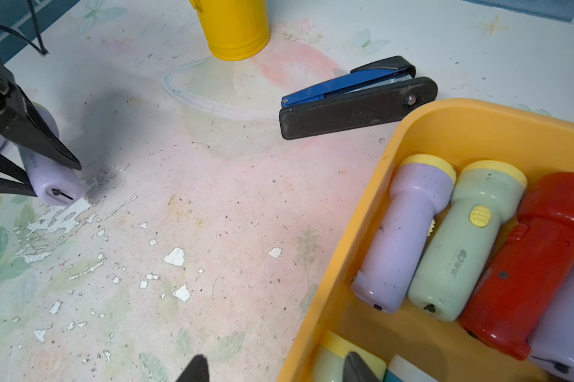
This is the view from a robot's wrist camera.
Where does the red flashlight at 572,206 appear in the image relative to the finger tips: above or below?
above
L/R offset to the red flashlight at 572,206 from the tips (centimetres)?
20.2 right
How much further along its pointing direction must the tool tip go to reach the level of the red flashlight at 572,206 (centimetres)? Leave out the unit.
9.7
